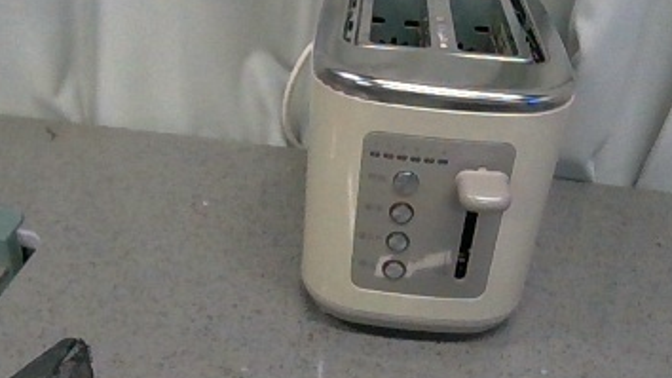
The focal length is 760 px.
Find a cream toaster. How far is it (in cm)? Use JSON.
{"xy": [439, 94], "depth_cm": 39.9}
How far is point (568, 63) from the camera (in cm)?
43.9
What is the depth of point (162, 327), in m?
0.494
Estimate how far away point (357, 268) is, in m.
0.460
